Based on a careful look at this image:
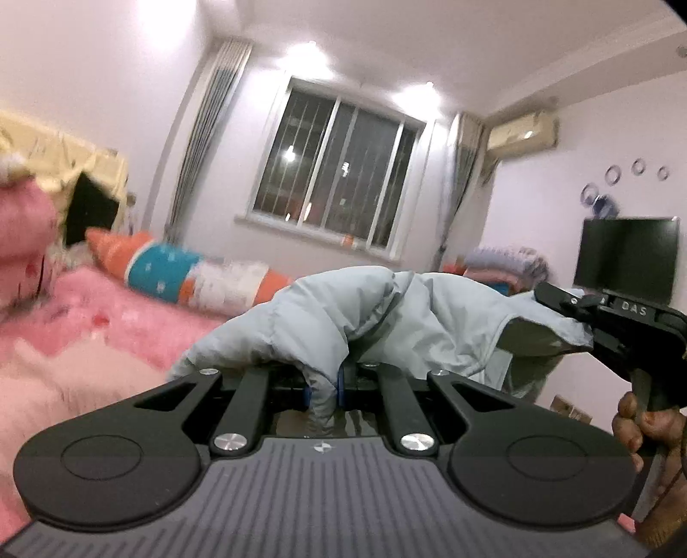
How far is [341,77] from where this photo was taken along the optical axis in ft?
7.642

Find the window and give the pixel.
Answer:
[339, 171]

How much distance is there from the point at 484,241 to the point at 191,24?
2798 mm

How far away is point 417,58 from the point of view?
1851mm

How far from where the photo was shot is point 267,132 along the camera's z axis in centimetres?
234.1

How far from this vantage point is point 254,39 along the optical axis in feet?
6.663

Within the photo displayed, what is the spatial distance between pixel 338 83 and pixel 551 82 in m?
1.704

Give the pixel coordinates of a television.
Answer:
(629, 257)

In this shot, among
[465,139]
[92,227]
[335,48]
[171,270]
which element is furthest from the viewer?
[465,139]

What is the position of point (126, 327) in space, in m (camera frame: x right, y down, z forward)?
(-0.473, 0.133, 0.626)

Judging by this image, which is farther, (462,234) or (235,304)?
(462,234)

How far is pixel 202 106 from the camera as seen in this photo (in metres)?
2.113

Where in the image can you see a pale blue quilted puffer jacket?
[387, 318]

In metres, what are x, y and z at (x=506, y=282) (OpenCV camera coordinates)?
(1.048, 0.065, 1.628)

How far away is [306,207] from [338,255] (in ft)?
1.594

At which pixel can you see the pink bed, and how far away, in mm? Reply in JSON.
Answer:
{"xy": [86, 326], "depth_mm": 461}

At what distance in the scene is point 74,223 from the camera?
1.061 metres

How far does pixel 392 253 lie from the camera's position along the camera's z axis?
256.9cm

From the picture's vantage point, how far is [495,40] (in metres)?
1.381

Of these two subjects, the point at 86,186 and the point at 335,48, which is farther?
the point at 335,48

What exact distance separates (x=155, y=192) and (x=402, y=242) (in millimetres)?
2066
